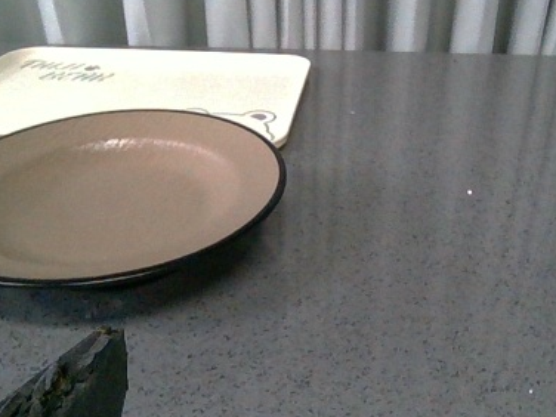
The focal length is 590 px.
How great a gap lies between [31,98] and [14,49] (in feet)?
0.77

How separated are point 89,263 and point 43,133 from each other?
15.9cm

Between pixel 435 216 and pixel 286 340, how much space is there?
16.7 centimetres

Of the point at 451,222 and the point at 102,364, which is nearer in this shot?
the point at 102,364

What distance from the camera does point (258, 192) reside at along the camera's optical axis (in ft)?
1.20

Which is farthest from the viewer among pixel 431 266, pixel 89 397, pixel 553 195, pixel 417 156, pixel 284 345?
pixel 417 156

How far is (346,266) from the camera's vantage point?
0.37 m

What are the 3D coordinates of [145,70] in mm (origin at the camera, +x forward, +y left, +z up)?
(714, 158, 166)

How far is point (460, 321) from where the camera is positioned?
322 millimetres

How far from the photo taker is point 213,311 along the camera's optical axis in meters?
0.34

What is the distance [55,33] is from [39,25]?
0.05 m

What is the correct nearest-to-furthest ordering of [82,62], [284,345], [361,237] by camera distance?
[284,345]
[361,237]
[82,62]

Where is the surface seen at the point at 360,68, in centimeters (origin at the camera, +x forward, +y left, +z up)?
(73.2, -10.3, 17.4)

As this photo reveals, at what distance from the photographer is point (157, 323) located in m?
0.33

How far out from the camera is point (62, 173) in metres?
0.43

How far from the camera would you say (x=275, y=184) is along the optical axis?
0.36m

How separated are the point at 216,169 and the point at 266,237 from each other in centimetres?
6.4

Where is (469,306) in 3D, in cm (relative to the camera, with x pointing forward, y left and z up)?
(33.2, -11.0, -5.6)

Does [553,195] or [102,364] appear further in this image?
[553,195]

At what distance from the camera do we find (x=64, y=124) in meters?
0.46

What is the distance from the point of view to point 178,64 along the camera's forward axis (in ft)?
2.41

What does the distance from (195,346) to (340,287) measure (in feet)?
0.31

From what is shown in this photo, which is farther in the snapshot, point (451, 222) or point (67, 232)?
point (451, 222)
